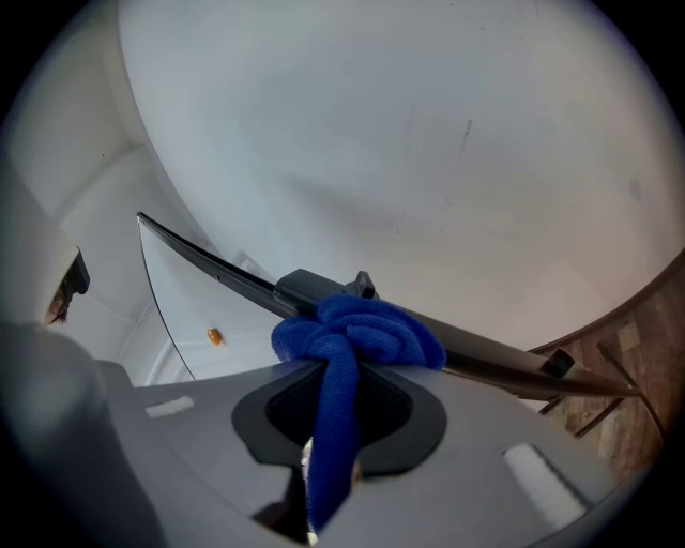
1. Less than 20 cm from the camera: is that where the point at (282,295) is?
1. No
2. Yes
2
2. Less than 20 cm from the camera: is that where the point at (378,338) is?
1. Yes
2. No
1
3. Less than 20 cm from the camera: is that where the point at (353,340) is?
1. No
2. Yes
2
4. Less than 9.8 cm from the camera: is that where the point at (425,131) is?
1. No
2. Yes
1
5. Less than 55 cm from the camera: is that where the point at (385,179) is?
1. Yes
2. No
1
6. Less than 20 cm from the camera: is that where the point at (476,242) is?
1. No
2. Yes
1
